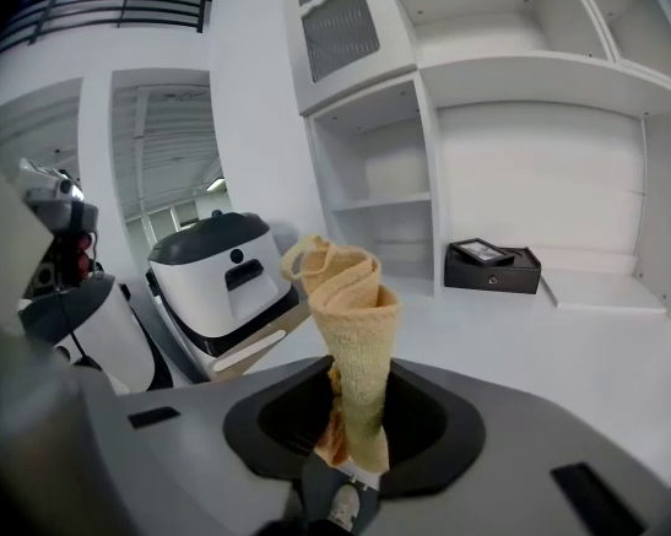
Prompt: I'd like to know which is nearer the camera: the spot at (331, 389) or the spot at (479, 178). Tell me briefly.
Response: the spot at (331, 389)

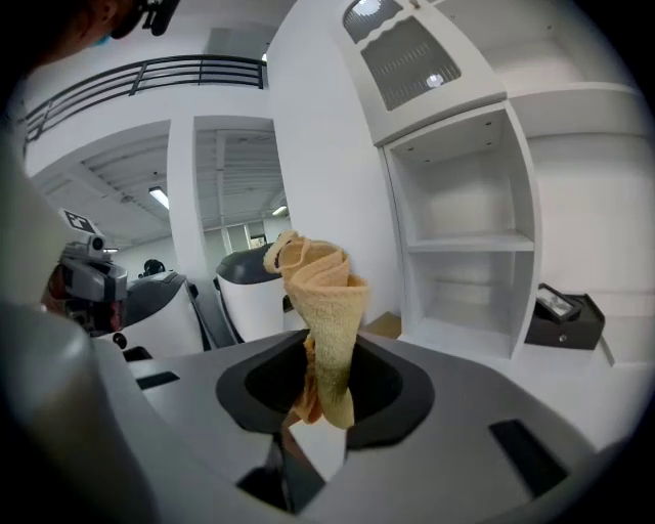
Prompt: I'd like to know which is nearer the camera: the spot at (338, 211) or the spot at (228, 233). Tell me briefly.
Response: the spot at (338, 211)

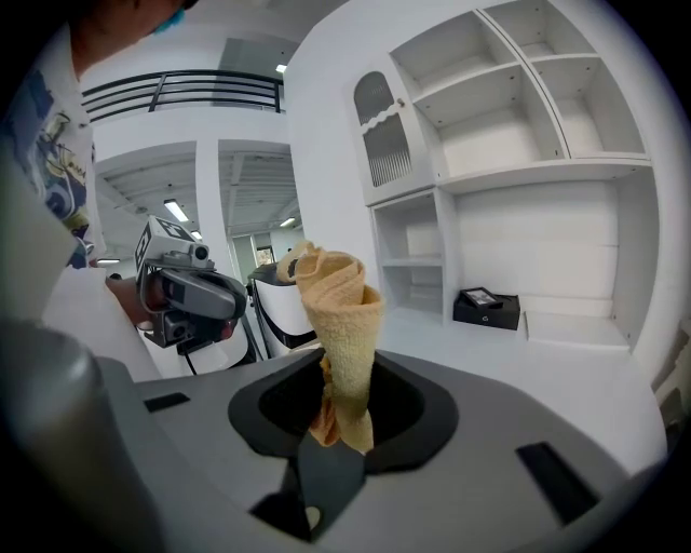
Prompt: I'd like to know which is nearer the camera: the spot at (256, 184) or the spot at (407, 204). Tell me briefly.
Response: the spot at (407, 204)

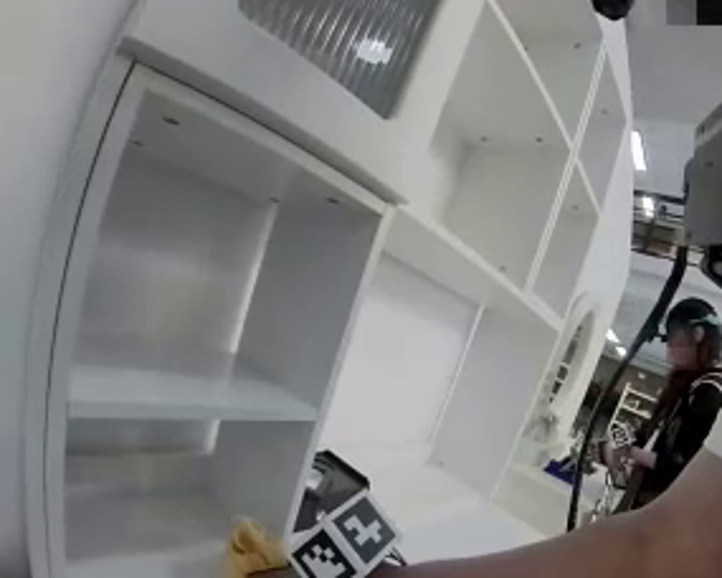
Prompt: I'd like to know which is nearer the camera: the spot at (178, 404) or the spot at (368, 87). Tell me briefly.
Response: the spot at (178, 404)

